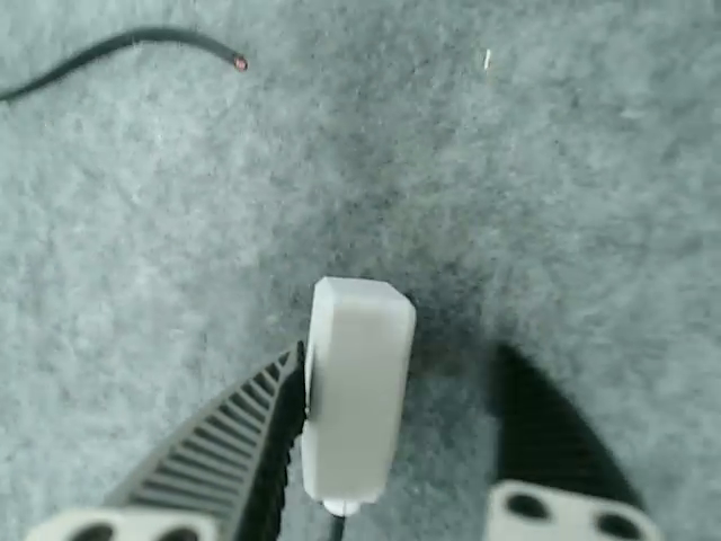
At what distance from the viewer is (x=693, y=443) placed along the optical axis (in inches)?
4.55

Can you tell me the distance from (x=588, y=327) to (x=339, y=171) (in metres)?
0.071

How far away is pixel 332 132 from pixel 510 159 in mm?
45

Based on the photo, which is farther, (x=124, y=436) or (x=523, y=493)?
(x=124, y=436)

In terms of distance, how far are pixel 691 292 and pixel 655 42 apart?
0.055 m

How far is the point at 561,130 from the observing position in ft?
0.381

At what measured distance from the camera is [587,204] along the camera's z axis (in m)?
0.116

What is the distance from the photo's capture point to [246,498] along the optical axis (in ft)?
0.261

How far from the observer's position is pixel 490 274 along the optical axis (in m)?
0.124

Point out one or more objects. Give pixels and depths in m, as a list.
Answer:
- white socket (355, 396): 0.112 m

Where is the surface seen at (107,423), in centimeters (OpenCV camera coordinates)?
(-7.6, 4.9, 16.3)

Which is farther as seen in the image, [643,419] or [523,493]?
[643,419]

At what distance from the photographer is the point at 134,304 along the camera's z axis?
0.505 feet

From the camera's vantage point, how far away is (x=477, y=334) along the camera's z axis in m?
0.127

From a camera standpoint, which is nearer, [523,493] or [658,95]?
[523,493]

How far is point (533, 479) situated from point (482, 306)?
0.050 meters

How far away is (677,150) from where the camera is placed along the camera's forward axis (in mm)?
110

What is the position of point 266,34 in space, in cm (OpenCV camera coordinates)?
(-2.1, -6.0, 13.3)
